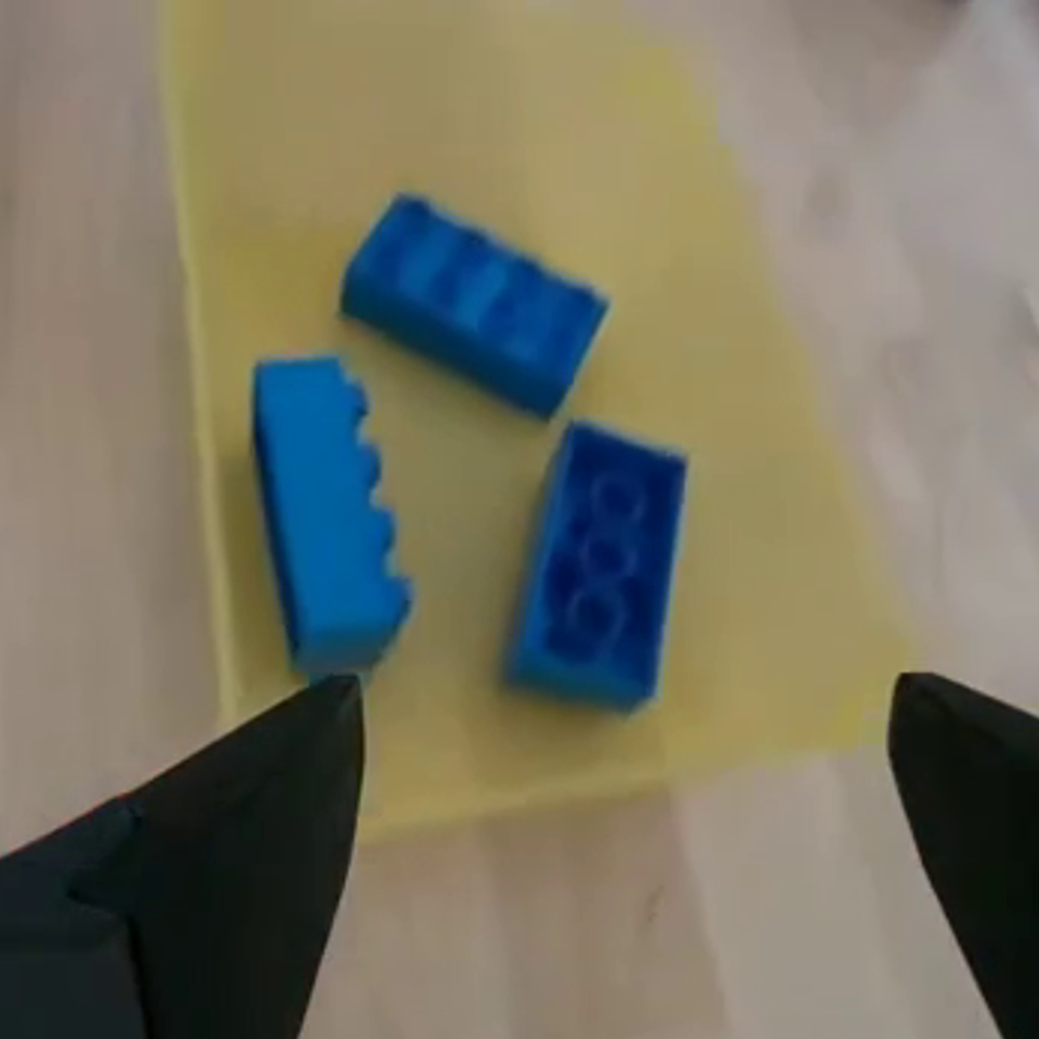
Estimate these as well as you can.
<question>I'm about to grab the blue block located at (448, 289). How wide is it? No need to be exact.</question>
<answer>About 0.03 m</answer>
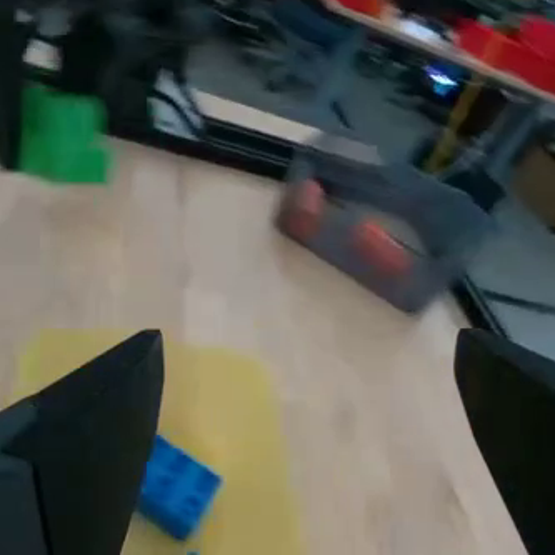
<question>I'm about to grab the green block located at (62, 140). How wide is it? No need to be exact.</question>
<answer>About 0.04 m</answer>
